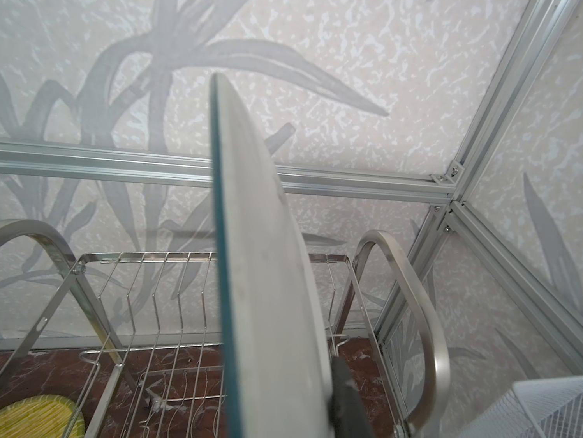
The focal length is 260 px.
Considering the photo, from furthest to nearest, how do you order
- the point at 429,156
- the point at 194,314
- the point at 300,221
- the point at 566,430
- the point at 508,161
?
1. the point at 194,314
2. the point at 300,221
3. the point at 429,156
4. the point at 508,161
5. the point at 566,430

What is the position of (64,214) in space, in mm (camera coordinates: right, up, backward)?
(-341, 7, -426)

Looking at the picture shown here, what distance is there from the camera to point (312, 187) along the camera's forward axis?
37.6 centimetres

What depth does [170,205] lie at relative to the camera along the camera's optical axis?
16.82 inches

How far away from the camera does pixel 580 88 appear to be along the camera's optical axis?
25.6cm

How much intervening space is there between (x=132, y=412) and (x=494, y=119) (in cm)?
71.1

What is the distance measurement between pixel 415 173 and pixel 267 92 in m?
0.25

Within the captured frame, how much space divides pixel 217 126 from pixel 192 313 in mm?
579

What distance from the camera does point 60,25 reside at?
29.2 cm

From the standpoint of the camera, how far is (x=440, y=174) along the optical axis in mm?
408

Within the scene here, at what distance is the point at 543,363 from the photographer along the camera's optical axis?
0.927 feet

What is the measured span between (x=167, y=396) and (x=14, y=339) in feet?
1.14

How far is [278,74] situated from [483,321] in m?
0.43

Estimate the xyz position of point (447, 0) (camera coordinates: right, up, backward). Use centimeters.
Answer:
(17.7, 23.1, -28.4)

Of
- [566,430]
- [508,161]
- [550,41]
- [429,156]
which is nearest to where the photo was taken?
[566,430]

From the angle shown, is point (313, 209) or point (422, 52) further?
point (313, 209)

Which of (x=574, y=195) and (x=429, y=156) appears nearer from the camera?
(x=574, y=195)

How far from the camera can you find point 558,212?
0.895 feet

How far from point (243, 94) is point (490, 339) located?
0.46 m

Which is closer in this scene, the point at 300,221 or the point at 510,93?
the point at 510,93

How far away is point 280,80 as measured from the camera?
0.33 meters

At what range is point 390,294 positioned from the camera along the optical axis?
58.1 cm

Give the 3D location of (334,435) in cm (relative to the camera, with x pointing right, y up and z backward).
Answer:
(1.2, -5.6, -7.3)
